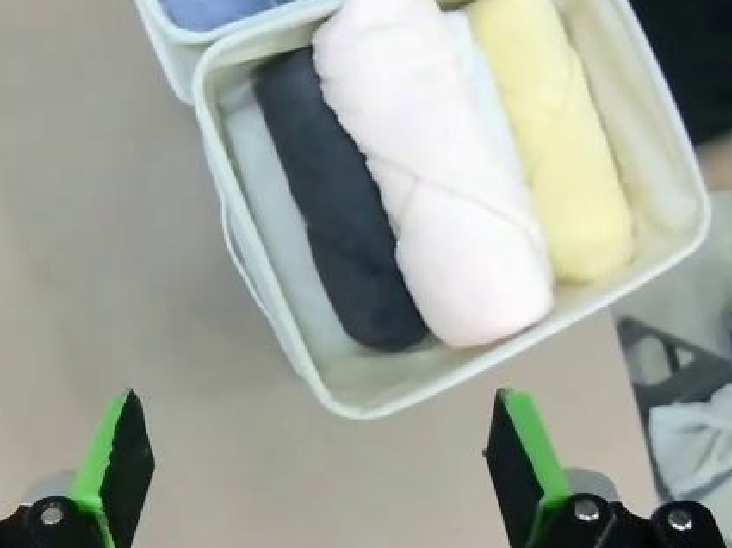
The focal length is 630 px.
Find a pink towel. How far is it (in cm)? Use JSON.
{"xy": [471, 250], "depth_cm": 33.8}
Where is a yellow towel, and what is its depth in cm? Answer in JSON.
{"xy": [583, 207], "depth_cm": 41.4}
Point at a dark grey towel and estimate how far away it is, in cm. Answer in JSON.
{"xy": [336, 197], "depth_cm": 39.2}
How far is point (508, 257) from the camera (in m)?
0.338
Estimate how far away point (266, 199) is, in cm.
45.1
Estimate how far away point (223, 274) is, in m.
0.457
